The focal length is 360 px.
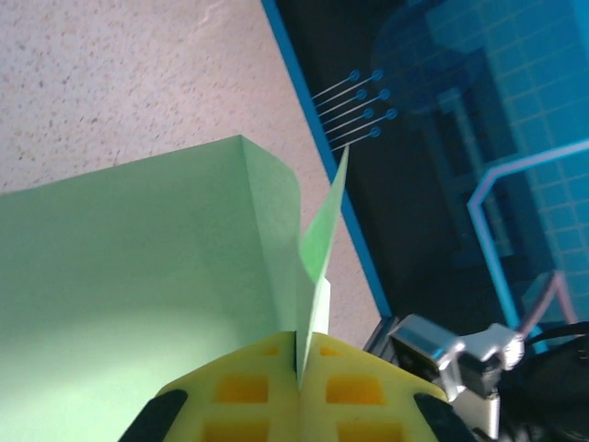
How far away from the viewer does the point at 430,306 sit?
0.709 m

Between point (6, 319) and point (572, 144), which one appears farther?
point (572, 144)

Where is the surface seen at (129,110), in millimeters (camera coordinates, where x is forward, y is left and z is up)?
(361, 167, 111)

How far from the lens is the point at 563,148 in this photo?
53.6cm

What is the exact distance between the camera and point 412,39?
60.1 cm

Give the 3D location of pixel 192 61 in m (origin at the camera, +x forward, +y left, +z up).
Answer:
(0.454, 0.129, 0.203)

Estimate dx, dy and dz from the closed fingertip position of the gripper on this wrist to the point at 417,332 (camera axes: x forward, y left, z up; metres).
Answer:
(0.135, -0.077, -0.037)

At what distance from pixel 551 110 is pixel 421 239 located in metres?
0.291

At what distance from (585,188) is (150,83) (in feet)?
2.045

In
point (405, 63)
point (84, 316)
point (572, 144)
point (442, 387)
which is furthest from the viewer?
point (405, 63)

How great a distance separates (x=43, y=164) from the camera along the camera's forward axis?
0.933 ft

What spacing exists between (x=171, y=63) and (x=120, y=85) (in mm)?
87

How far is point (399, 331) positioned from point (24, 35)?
379mm

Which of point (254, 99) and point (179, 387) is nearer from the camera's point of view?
point (179, 387)

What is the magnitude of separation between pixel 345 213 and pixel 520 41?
1.265 ft

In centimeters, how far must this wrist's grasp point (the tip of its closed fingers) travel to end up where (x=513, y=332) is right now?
18.4

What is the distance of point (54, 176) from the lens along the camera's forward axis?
0.289 meters

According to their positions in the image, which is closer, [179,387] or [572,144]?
[179,387]

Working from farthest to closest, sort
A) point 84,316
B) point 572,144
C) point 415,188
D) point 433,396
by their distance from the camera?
point 415,188 → point 572,144 → point 84,316 → point 433,396

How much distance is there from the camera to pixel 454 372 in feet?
0.698

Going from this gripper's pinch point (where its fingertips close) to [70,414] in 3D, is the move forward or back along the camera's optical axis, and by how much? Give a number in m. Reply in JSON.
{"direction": "forward", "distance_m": 0.121}

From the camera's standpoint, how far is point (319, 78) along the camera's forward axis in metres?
0.702

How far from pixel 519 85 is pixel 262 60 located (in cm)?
40.4

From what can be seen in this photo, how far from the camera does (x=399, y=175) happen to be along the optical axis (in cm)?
67.2

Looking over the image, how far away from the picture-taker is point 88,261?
26.2cm

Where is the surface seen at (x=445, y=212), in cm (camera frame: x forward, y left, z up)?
(64.8, -27.5, 1.5)

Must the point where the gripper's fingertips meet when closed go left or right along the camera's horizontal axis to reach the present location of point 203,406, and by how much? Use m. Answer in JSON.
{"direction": "left", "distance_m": 0.016}
